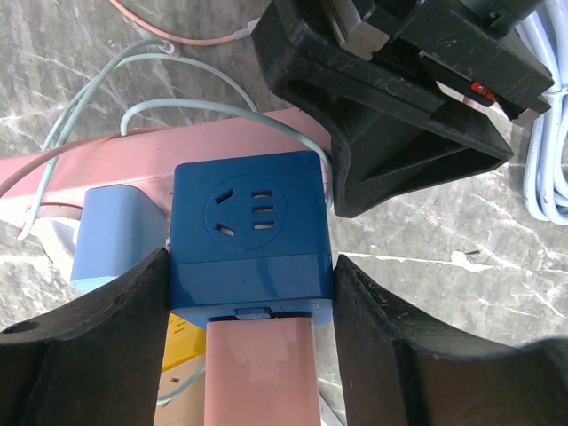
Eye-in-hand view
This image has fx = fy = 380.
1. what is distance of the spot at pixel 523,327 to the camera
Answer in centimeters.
31.4 cm
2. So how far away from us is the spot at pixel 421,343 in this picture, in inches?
2.6 in
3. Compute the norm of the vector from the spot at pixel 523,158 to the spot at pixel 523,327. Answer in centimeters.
14.7 cm
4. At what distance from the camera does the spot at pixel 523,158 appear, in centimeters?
25.5 cm
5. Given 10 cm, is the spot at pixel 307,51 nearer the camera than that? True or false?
true
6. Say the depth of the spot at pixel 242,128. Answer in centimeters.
16.0 cm
